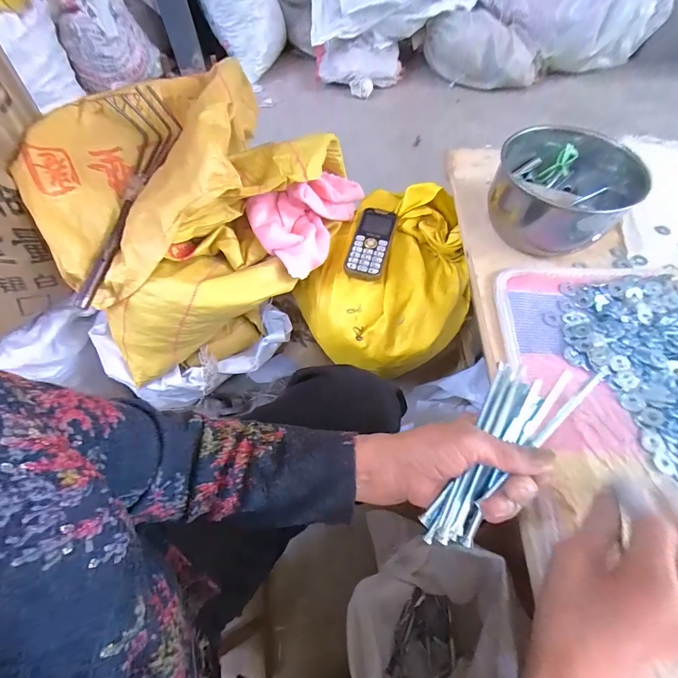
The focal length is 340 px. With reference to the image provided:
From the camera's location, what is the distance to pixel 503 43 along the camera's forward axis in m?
1.575

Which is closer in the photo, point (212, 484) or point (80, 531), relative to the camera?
point (80, 531)

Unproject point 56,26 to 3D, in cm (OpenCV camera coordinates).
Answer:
(-103.4, -114.3, 124.7)

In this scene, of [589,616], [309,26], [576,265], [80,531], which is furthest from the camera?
[309,26]

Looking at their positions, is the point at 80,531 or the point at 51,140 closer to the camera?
the point at 80,531

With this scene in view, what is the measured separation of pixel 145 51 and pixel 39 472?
181.6 cm

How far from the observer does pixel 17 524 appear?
171mm

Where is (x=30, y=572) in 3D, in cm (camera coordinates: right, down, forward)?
(-15.7, 11.9, 17.4)

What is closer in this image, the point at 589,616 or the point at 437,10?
the point at 589,616

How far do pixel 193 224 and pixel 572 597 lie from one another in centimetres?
52.4

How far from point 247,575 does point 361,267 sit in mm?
424

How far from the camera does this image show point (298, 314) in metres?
0.626

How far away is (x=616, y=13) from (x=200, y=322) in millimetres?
2399

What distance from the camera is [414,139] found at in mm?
1543

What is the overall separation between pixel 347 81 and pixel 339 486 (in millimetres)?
1943

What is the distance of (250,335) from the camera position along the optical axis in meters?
0.610

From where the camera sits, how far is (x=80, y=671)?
17.8cm

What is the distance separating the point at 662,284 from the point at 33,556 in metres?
0.618

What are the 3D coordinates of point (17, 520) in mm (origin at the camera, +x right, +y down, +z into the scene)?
(-161, 91, 171)

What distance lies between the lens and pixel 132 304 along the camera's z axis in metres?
0.469

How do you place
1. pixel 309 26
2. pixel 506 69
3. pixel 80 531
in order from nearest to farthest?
1. pixel 80 531
2. pixel 506 69
3. pixel 309 26

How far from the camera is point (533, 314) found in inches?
15.79

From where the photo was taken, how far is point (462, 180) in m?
0.527
